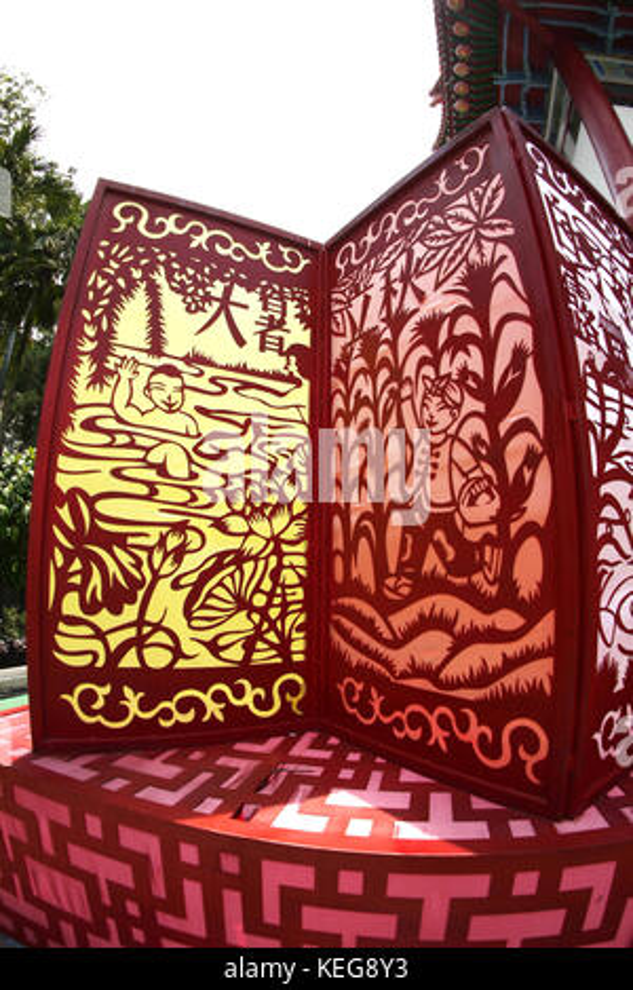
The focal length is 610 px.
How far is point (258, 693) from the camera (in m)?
2.519
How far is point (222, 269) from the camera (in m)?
2.690
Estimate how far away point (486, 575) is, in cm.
207.3
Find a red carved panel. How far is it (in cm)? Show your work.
Location: (482, 488)
Opposite edges: (444, 159), (469, 779)
Span in the image = √((469 - 444)² + (779 - 159)²) = 621 px
Actual span ≈ 225.0 cm
Distance = focal length · actual span / span in the image = 610 · 225.0 / 621 = 221.0 cm
